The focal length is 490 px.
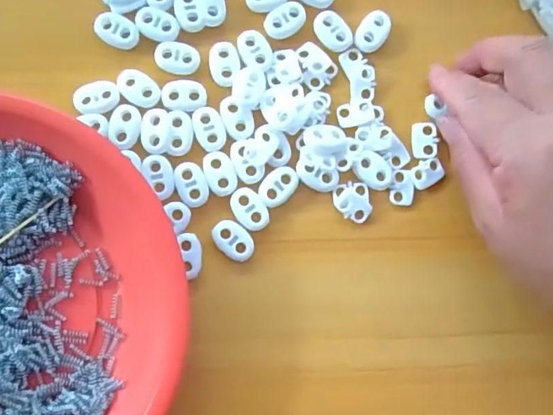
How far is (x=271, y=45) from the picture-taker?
0.251m

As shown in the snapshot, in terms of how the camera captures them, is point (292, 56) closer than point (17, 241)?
No

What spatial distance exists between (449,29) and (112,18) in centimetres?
17.5

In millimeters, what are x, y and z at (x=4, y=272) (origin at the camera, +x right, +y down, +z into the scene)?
(-127, 30, 221)

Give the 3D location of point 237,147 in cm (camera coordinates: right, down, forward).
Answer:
(-1.9, -3.0, 24.3)

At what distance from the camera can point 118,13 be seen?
0.792ft

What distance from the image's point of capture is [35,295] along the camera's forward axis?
8.86 inches

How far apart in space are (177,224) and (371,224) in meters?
0.097

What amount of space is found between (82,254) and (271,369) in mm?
108

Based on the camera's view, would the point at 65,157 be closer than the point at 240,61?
Yes

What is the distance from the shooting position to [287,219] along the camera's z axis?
0.246 m

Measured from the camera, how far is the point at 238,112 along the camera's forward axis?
24.4cm

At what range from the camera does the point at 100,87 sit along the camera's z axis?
237 mm

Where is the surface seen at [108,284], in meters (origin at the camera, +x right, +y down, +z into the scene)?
(-0.082, 0.038, 0.234)

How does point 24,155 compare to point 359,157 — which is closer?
point 24,155

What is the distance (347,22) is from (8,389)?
0.242 metres

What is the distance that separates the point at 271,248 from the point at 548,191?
121mm

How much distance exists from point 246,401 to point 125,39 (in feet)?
0.615

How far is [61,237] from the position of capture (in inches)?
9.02

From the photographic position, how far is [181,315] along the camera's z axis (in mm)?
214

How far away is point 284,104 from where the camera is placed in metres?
0.241
